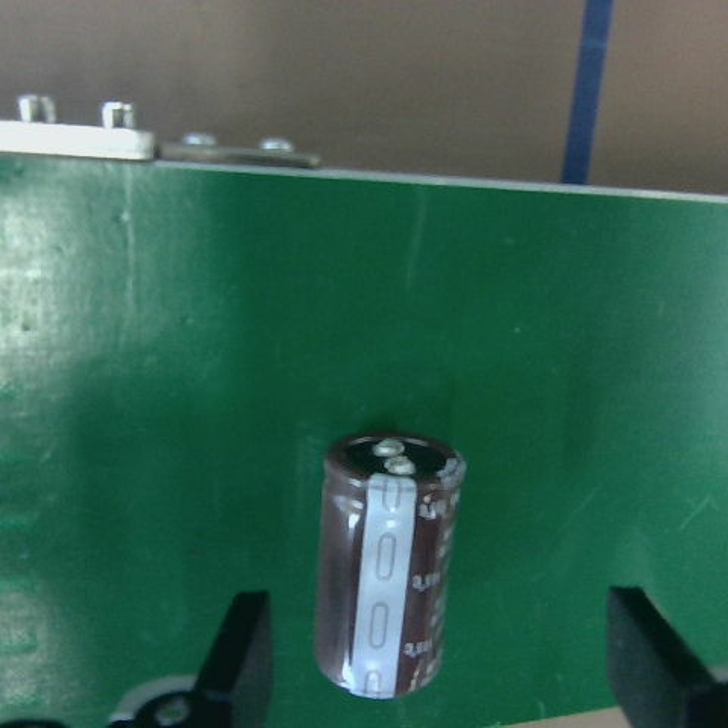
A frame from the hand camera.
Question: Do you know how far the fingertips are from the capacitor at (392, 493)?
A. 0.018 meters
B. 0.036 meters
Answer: B.

